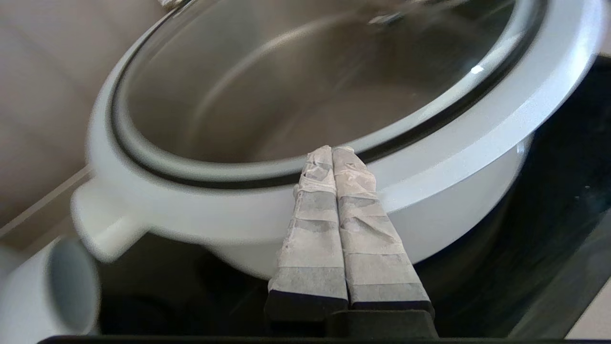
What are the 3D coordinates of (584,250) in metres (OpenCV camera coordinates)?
(0.163, 0.044, 0.180)

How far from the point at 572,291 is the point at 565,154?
0.314 feet

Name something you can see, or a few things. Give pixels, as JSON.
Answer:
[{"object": "lid", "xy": [286, 95]}, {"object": "pot", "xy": [453, 191]}]

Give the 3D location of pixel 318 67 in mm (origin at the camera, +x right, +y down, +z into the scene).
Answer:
(12, -122, 349)

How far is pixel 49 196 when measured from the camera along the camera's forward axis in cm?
35.9

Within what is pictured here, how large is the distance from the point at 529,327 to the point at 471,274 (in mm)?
38

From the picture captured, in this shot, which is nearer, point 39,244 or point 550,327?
point 550,327

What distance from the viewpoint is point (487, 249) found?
7.75 inches

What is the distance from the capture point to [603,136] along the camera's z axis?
21.2cm

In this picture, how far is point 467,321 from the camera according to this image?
178mm

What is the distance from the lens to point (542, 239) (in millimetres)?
189

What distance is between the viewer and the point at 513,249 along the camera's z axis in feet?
0.628

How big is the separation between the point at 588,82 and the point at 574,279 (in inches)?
6.41

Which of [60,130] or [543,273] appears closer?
[543,273]

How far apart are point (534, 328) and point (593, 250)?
0.196 feet

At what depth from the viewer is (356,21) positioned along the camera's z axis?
33.5 cm

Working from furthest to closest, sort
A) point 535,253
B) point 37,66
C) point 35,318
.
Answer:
point 37,66, point 535,253, point 35,318

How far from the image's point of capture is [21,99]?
316 mm
